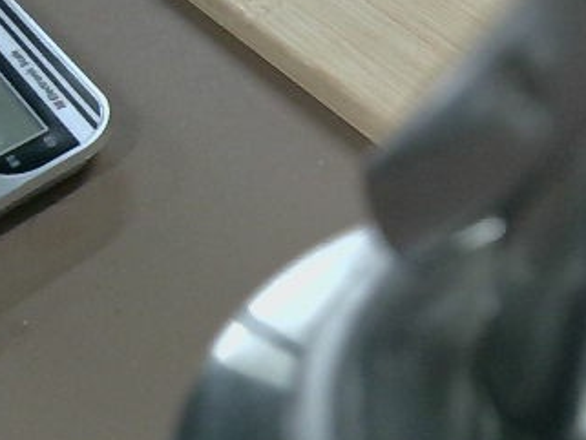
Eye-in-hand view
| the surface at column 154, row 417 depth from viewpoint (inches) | 11 |
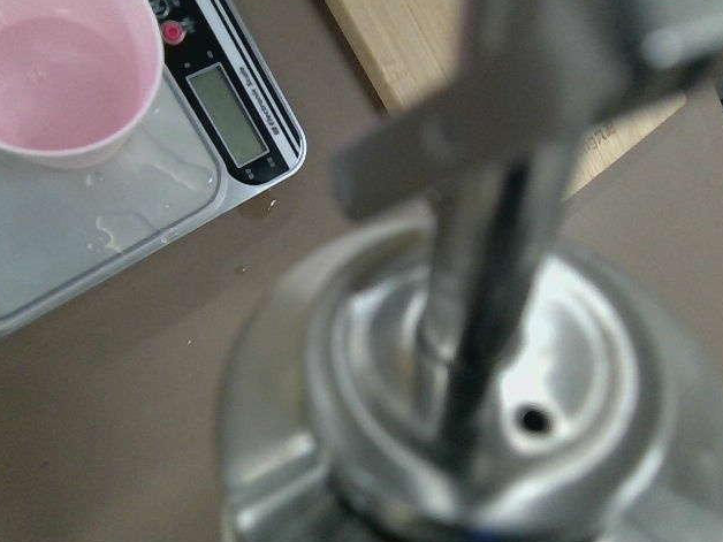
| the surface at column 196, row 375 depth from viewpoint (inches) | 12 |
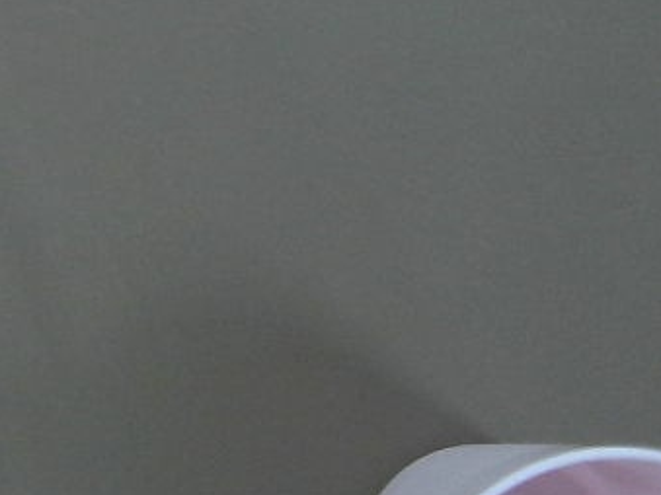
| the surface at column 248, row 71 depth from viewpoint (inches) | 9 |
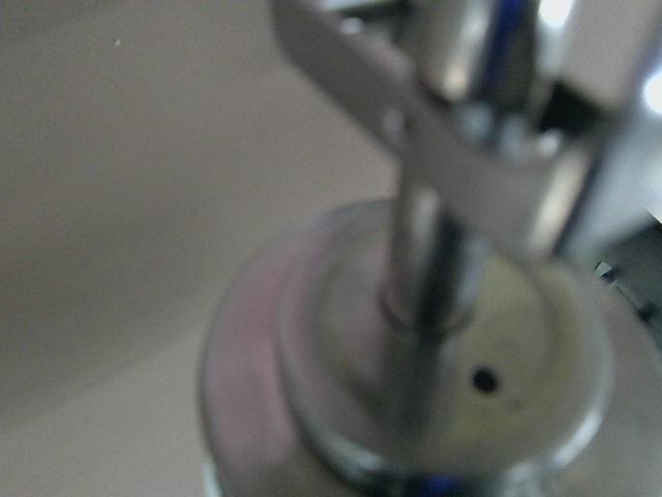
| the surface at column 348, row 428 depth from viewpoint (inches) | 4 |
